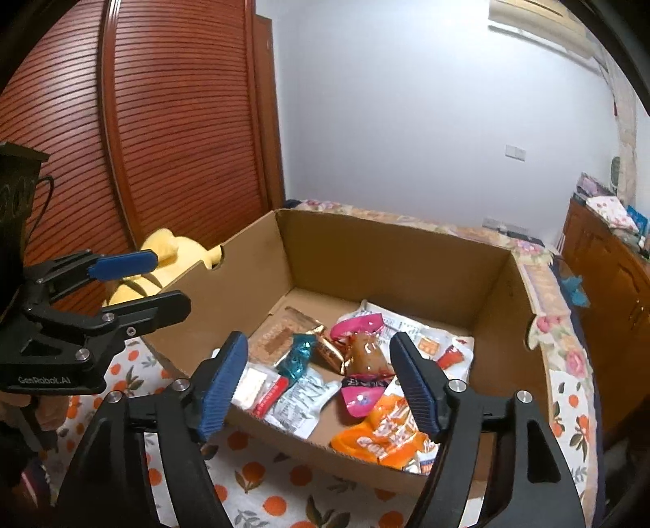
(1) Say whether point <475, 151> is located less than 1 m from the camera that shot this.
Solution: No.
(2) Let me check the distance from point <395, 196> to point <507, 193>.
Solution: A string stretched from point <395, 196> to point <507, 193> would measure 930 mm.
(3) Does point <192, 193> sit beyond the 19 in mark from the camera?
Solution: Yes.
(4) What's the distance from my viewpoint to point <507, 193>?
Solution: Point <507, 193> has a depth from the camera of 1428 mm.
